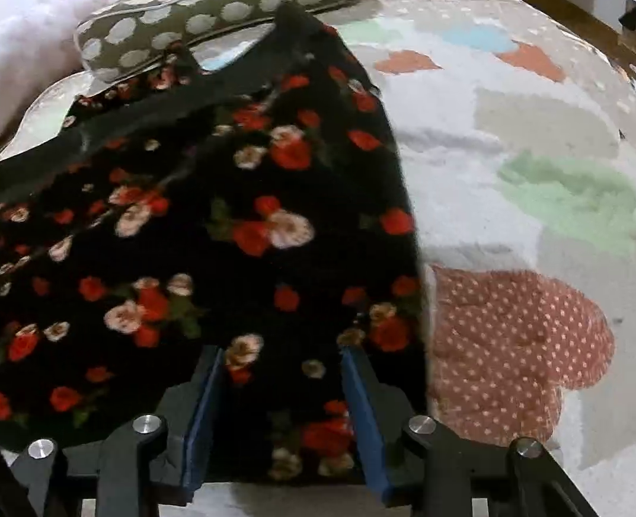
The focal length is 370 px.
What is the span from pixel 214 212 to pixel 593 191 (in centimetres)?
21.9

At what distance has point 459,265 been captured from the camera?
0.544 feet

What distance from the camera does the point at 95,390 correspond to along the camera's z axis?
0.333 ft

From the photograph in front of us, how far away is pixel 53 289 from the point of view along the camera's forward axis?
0.395 feet

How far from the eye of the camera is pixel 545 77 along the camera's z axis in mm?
264

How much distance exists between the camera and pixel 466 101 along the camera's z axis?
0.249 m

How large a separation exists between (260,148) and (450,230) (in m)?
0.104

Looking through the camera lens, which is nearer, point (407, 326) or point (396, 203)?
point (407, 326)

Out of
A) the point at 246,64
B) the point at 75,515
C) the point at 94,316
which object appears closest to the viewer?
the point at 75,515

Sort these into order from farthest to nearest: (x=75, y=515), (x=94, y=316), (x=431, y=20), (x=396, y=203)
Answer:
(x=431, y=20), (x=396, y=203), (x=94, y=316), (x=75, y=515)

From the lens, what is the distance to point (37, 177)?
0.853 ft

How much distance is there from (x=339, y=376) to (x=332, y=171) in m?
0.073

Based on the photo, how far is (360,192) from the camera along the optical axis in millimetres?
133

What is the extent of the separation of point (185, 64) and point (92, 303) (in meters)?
0.251

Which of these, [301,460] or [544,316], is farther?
[544,316]

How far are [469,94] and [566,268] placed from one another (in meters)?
0.169

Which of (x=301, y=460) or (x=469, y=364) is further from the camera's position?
(x=469, y=364)

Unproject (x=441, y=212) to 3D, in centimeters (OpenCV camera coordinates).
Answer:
(6.6, -2.4, 18.7)

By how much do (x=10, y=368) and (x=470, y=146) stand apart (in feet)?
0.902

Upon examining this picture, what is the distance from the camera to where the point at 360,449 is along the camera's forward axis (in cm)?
8.4

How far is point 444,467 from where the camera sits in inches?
2.48

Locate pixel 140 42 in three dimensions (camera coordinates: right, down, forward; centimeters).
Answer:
(-22.7, -28.7, 37.7)

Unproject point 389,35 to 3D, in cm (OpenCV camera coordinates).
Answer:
(8.6, -24.8, 34.9)
